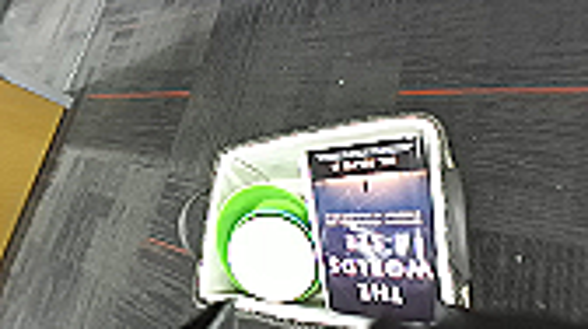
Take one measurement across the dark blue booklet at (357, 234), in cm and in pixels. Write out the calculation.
Real size ≈ 15.8 cm
Endpoints: (315, 238), (430, 228)
Size in the image = sqrt((430 - 315)^2 + (238 - 228)^2) = 115 px
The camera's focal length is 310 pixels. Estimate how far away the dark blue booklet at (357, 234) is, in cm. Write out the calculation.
Depth = focal length * real size / size in the image = 310 * 15.8 / 115 = 42.6 cm
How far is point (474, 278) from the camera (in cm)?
47.4
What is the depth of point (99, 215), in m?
0.987
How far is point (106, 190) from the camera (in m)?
1.008
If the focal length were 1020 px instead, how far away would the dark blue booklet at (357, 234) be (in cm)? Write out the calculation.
Depth = focal length * real size / size in the image = 1020 * 15.8 / 115 = 140.1 cm
